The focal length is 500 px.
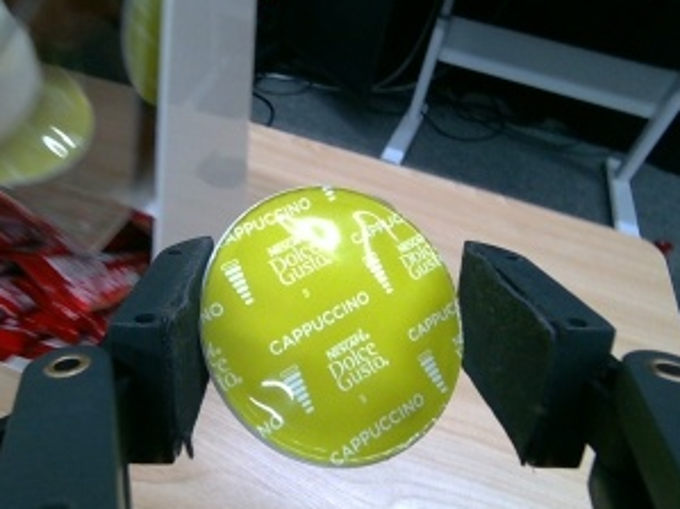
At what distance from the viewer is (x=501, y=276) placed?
0.301ft

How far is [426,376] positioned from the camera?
0.306ft

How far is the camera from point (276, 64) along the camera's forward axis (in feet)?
6.222

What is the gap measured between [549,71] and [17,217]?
1.780m

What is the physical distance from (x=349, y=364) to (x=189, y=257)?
0.117ft

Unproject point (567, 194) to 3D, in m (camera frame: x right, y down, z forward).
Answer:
(0.738, -0.197, 1.684)

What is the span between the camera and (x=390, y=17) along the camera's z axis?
4.862ft

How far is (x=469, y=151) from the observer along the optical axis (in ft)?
5.831

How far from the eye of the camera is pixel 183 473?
24.8 cm

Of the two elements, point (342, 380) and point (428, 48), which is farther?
point (428, 48)

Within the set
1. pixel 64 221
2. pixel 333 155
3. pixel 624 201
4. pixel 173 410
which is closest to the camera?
pixel 173 410

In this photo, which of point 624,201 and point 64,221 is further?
point 624,201

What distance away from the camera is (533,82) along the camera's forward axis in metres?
1.686

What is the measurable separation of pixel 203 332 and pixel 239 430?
0.660ft

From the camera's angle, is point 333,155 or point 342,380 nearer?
point 342,380

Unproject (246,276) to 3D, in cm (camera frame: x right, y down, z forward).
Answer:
(-1.7, 0.4, 9.0)

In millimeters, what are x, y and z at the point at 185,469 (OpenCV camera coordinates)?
(-81, 113, 250)

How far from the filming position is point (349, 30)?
5.168 ft

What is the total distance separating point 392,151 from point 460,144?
310 millimetres

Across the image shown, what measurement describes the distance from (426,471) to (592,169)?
181.9cm

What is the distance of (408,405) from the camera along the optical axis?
0.092 metres

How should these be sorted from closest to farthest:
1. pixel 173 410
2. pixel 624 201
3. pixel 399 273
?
pixel 173 410 < pixel 399 273 < pixel 624 201

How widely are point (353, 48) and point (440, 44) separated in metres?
0.292
